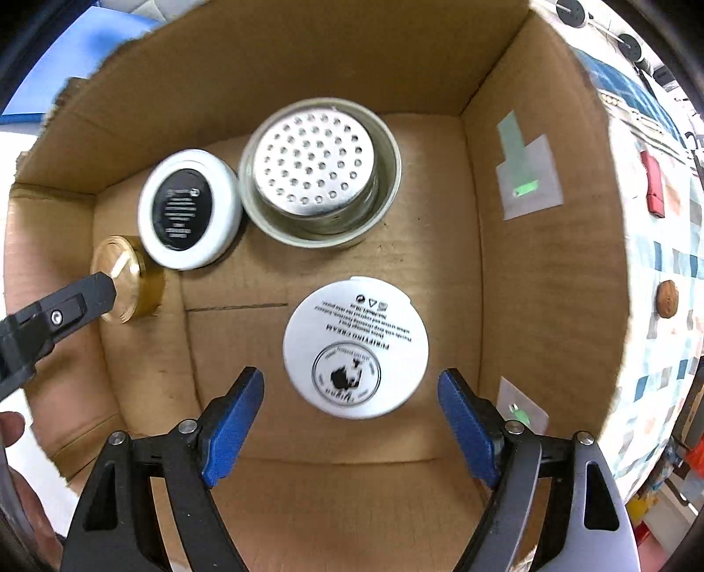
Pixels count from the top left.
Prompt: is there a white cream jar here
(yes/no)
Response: Yes.

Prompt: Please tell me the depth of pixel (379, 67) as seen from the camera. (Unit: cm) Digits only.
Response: 9.4

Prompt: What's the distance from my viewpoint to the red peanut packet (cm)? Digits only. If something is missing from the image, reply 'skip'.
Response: skip

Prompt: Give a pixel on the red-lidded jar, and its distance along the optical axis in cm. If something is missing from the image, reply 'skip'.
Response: skip

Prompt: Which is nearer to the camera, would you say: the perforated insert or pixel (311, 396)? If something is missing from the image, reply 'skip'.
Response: perforated insert

